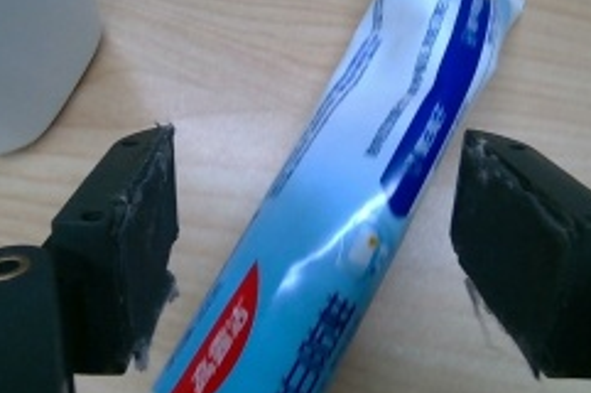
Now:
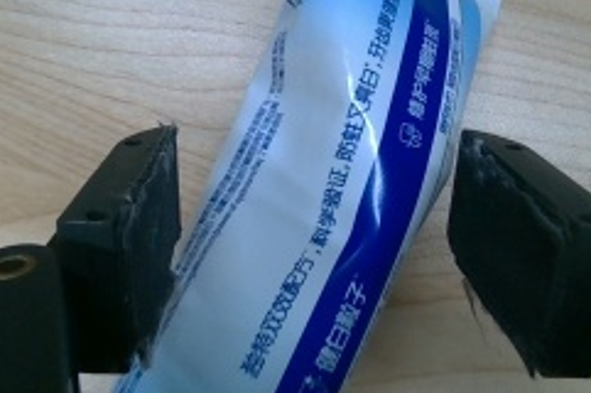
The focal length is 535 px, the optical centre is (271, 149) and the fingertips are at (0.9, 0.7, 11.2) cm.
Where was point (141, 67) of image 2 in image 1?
[275, 29]
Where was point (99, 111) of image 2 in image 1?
[246, 54]
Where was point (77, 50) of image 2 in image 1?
[232, 18]
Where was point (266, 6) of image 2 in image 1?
out of view
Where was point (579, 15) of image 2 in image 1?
[579, 13]
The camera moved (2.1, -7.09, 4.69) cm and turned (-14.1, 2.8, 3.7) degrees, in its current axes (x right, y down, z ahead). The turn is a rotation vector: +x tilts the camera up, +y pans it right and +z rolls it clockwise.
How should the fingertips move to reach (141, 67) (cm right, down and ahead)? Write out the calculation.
Same point in image 1: (275, 29)
Lens distortion: small
Corrected for the turn = (275, 29) rotated by (14.1, -2.8, -3.7) degrees = (235, -120)
Disparity in y = -120 - 67 = -187 px
Pixels from centre = -120 - 149 = -269 px
Depth = (focal length * move down - pixels from centre * move ahead) / disparity = (535 * (-7.09) - (-269) * 4.69) / (-187) = (-3793.15 - (-1261.61)) / (-187) = -2531.54 / (-187) = 13.5 cm
Right of the camera = (x - centre x) * depth / focal length = (141 - 271) * 13.5 / 535 = -3.3 cm
Down from the camera = (y - centre y) * depth / focal length = (67 - 149) * 13.5 / 535 = -2.1 cm
Offset = (right, down, depth) - fingertips = (-3.3, -2.1, 13.5) - (0.9, 0.7, 11.2) = (-4.2, -2.8, 2.3) cm
Would the fingertips close on that exact spot? no
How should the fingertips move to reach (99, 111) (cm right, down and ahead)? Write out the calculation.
Same point in image 1: (246, 54)
Lens distortion: small
Corrected for the turn = (246, 54) rotated by (14.1, -2.8, -3.7) degrees = (205, -89)
Disparity in y = -89 - 111 = -200 px
Pixels from centre = -89 - 149 = -238 px
Depth = (focal length * move down - pixels from centre * move ahead) / disparity = (535 * (-7.09) - (-238) * 4.69) / (-200) = (-3793.15 - (-1116.22)) / (-200) = -2676.93 / (-200) = 13.4 cm
Right of the camera = (x - centre x) * depth / focal length = (99 - 271) * 13.4 / 535 = -4.3 cm
Down from the camera = (y - centre y) * depth / focal length = (111 - 149) * 13.4 / 535 = -1.0 cm
Offset = (right, down, depth) - fingertips = (-4.3, -1.0, 13.4) - (0.9, 0.7, 11.2) = (-5.2, -1.7, 2.2) cm
Would the fingertips close on that exact spot? no
